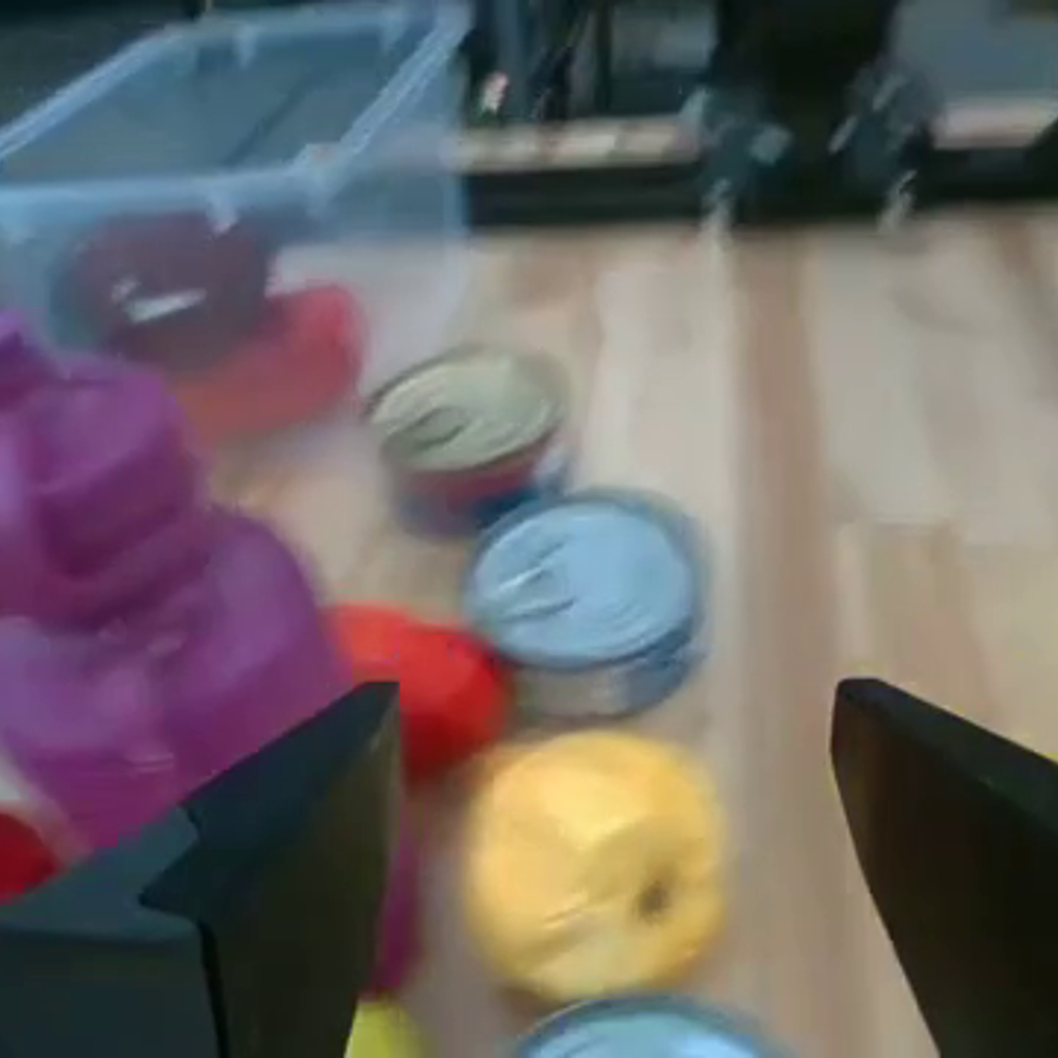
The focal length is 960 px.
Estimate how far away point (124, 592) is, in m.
0.168
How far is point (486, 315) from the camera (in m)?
0.549
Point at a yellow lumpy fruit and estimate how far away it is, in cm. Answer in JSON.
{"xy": [595, 821], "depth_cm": 22.3}
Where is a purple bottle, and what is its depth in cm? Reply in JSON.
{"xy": [151, 662], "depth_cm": 17.7}
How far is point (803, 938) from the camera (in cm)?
26.1
